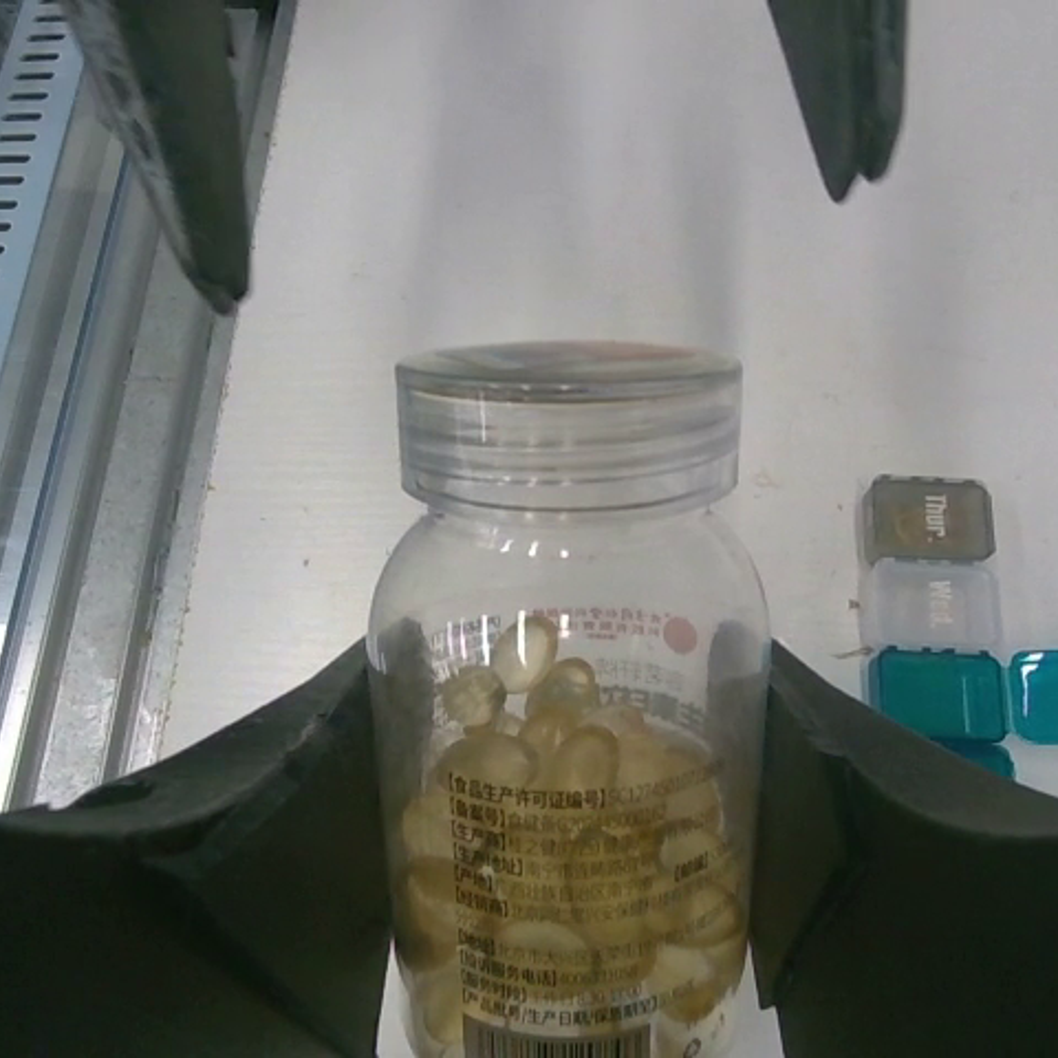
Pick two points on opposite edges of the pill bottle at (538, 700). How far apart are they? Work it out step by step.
Real size ≈ 4.7 cm
Edge pixels: (373, 700), (763, 700)
Apparent size = 763 − 373 = 390 px
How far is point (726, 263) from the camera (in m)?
0.335
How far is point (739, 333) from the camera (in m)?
0.325
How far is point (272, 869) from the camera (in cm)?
7.6
